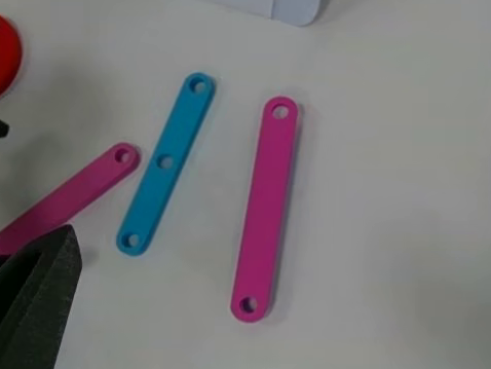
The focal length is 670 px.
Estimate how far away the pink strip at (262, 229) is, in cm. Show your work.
True size ≈ 13.4 cm
Edge pixels: (247, 322), (285, 98)
Size in the image = √((285 − 247)² + (322 − 98)²) = 227 px
Depth = focal length × true size / size in the image = 670 × 13.4 / 227 = 39.6 cm
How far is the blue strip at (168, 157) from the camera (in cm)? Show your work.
True size ≈ 12.1 cm
Edge pixels: (127, 254), (204, 74)
Size in the image = √((204 − 127)² + (254 − 74)²) = 196 px
Depth = focal length × true size / size in the image = 670 × 12.1 / 196 = 41.4 cm
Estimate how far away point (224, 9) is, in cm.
42.5
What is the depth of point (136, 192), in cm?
39.6
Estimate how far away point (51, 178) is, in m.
0.415
